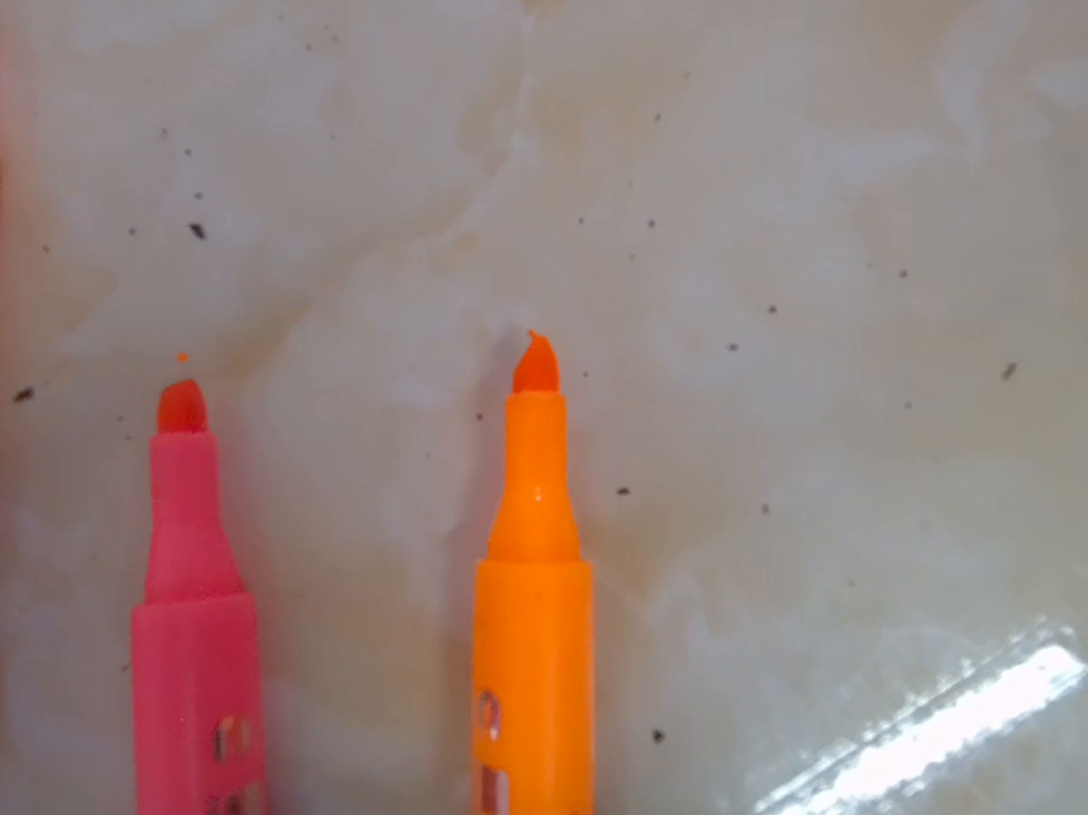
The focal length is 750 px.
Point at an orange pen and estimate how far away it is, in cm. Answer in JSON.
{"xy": [536, 575], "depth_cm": 8.7}
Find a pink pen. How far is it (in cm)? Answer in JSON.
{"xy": [194, 626], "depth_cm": 9.1}
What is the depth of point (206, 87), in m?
0.11
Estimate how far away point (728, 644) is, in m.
0.10
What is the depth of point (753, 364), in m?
0.10
